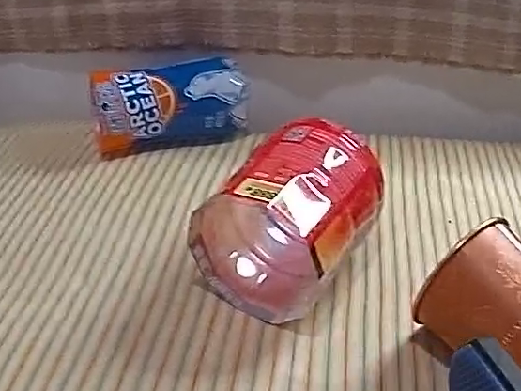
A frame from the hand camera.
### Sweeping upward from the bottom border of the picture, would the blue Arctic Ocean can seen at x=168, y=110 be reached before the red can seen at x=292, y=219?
no

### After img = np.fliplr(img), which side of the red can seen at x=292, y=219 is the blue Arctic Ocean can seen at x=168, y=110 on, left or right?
right

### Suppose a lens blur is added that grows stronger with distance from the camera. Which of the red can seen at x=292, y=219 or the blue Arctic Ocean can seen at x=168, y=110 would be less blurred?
the red can

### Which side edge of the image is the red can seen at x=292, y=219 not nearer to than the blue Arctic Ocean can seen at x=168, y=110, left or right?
left

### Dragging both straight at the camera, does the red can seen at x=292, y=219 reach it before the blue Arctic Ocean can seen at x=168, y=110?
yes

